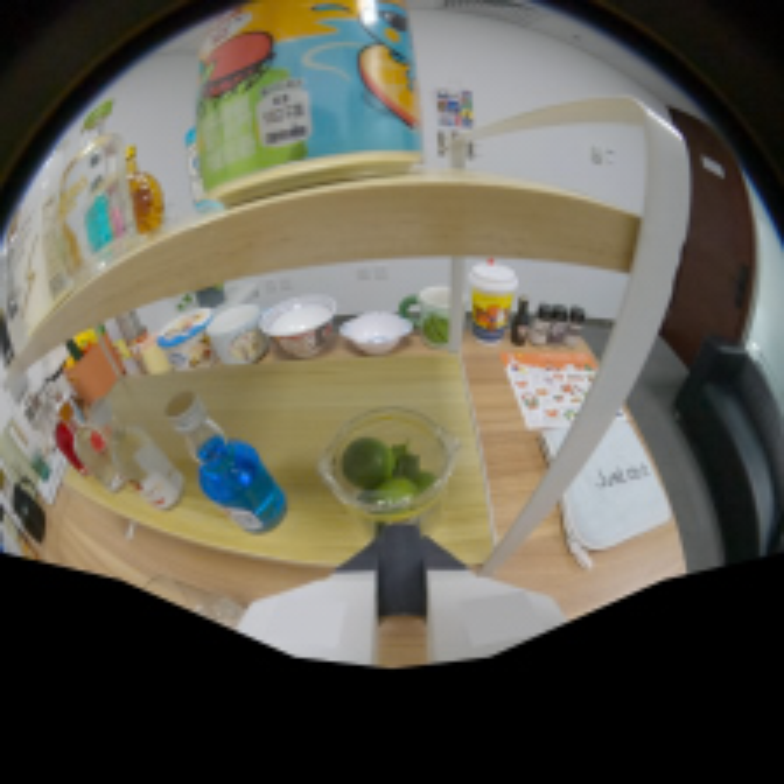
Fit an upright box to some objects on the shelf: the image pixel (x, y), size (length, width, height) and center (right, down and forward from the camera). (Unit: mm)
blue bottle: [232, 474], [35, 25, 99], [-82, 45, 141] mm

